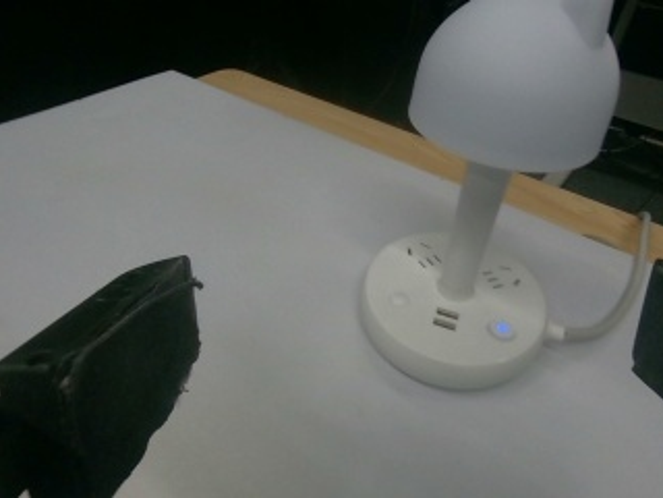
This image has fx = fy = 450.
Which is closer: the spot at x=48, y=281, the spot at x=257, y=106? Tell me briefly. the spot at x=48, y=281
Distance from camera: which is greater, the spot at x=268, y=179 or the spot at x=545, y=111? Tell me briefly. The spot at x=268, y=179.
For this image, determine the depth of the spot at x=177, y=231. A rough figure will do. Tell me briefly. Looks like 0.36 m.
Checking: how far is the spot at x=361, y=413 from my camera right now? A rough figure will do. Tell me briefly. Roughly 0.25 m from the viewpoint.
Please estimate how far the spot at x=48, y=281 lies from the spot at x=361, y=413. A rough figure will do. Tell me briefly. Approximately 0.23 m.
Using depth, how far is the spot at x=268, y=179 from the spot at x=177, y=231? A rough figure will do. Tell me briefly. Straight line: 0.10 m.
